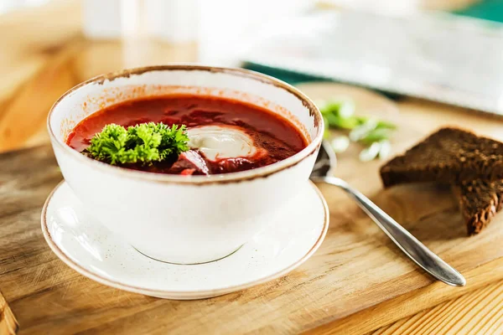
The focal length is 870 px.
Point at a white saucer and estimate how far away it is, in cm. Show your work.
Position in the image: (180, 278)
Endpoints: (54, 250), (318, 245)
Apparent size = √((318 − 54)² + (250 − 245)²) = 264 px
Physical size ≈ 14.4 cm
Depth = focal length × physical size ÷ apparent size = 870 × 14.4 ÷ 264 = 47.5 cm
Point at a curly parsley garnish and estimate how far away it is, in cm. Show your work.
Position in the image: (137, 143)
Endpoints: (84, 151), (188, 139)
Apparent size = √((188 − 84)² + (151 − 139)²) = 105 px
Physical size ≈ 5.6 cm
Depth = focal length × physical size ÷ apparent size = 870 × 5.6 ÷ 105 = 46.4 cm
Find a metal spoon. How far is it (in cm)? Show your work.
Position in the image: (387, 223)
Endpoints: (317, 159), (463, 285)
Apparent size = √((463 − 317)² + (285 − 159)²) = 193 px
Physical size ≈ 11.7 cm
Depth = focal length × physical size ÷ apparent size = 870 × 11.7 ÷ 193 = 52.7 cm
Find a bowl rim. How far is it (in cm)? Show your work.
Position in the image: (195, 179)
Endpoints: (47, 126), (321, 131)
Apparent size = √((321 − 47)² + (131 − 126)²) = 274 px
Physical size ≈ 13.7 cm
Depth = focal length × physical size ÷ apparent size = 870 × 13.7 ÷ 274 = 43.5 cm
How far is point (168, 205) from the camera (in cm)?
42.7
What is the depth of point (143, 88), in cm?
55.3
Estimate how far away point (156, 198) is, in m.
0.42
